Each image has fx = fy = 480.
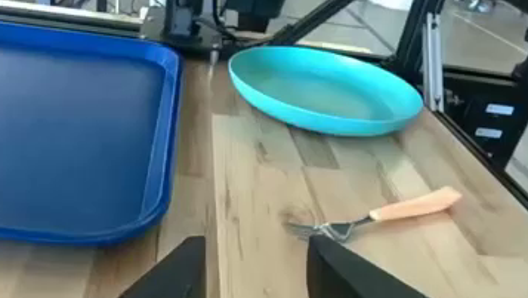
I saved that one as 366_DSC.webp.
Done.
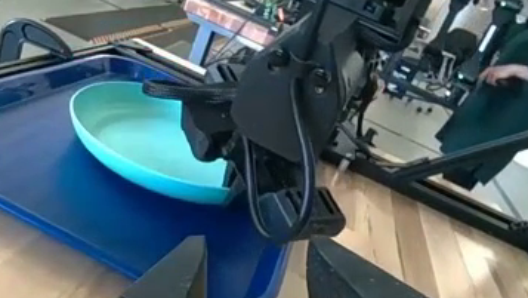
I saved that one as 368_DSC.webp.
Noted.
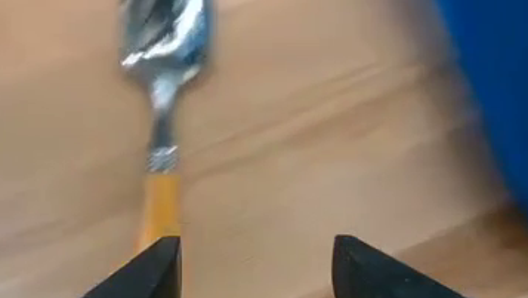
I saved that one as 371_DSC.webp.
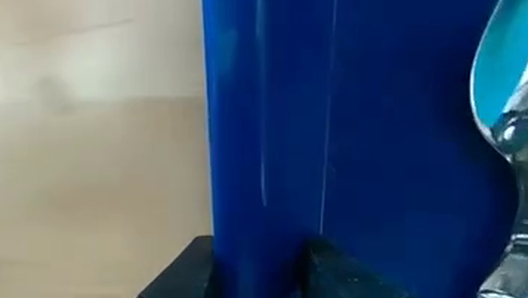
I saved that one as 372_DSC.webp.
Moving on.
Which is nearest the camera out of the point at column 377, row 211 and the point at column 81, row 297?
point at column 377, row 211
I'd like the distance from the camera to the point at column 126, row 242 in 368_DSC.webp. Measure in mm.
380
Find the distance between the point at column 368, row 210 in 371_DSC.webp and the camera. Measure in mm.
230
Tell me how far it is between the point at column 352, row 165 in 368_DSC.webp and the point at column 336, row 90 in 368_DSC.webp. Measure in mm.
526
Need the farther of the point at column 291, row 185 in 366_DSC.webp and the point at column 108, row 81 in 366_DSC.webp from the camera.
point at column 108, row 81 in 366_DSC.webp
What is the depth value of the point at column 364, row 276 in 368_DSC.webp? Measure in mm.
84
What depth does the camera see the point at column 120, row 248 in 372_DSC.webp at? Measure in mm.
117
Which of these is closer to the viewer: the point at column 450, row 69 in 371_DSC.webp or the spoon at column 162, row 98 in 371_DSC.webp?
spoon at column 162, row 98 in 371_DSC.webp
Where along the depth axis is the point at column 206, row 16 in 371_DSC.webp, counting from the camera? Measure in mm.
210
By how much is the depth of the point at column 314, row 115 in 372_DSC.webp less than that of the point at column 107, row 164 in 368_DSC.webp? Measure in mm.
332
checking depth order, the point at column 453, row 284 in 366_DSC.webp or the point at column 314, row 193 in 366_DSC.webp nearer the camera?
point at column 453, row 284 in 366_DSC.webp
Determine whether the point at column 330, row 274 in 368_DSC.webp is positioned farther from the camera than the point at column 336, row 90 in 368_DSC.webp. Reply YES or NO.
NO
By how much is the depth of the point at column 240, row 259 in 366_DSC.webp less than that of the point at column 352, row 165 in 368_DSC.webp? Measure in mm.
422
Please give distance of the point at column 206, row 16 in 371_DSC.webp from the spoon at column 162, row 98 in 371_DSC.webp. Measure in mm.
40
